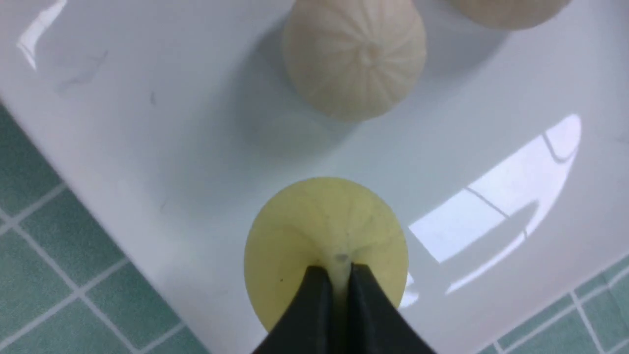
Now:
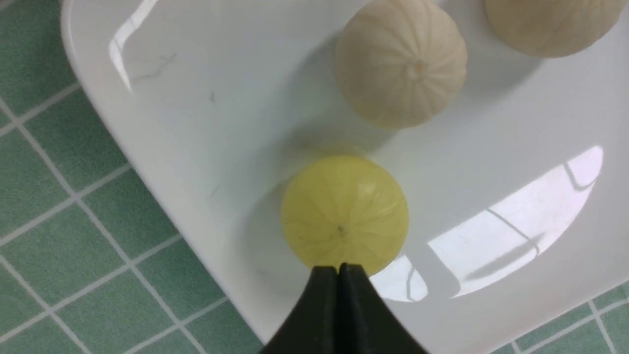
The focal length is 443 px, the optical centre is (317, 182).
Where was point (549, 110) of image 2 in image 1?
[520, 87]
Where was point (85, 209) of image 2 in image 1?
[24, 235]
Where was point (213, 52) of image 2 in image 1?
[143, 50]
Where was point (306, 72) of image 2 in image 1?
[252, 65]
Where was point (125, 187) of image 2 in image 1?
[65, 207]
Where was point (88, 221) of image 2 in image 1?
[25, 249]
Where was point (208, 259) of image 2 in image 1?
[162, 281]
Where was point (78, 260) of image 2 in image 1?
[20, 293]
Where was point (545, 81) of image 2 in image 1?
[513, 56]
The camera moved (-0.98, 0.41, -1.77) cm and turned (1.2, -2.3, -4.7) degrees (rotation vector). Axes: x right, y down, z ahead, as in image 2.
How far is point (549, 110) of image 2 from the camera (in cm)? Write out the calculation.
Same point in image 1: (520, 87)
Lens distortion: small
Corrected for the turn = (520, 87) rotated by (-1.2, 2.3, 4.7) degrees = (548, 113)
Shift in y = 113 − 110 = 3 px, too small to triangulate
Depth by eye ≈ 20.8 cm
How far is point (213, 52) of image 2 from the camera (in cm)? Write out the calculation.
Same point in image 1: (143, 50)
Lens distortion: small
Corrected for the turn = (143, 50) rotated by (-1.2, 2.3, 4.7) degrees = (175, 49)
Shift in x = 175 − 213 = -38 px
Pixels from centre = 175 − 317 = -142 px
Depth = (focal length × move right − pixels from centre × move ahead) / shift = (443 × (-0.98) − (-142) × (-1.77)) / (-38) = (-434.14 − 251.34) / (-38) = -685.48 / (-38) = 18.0 cm
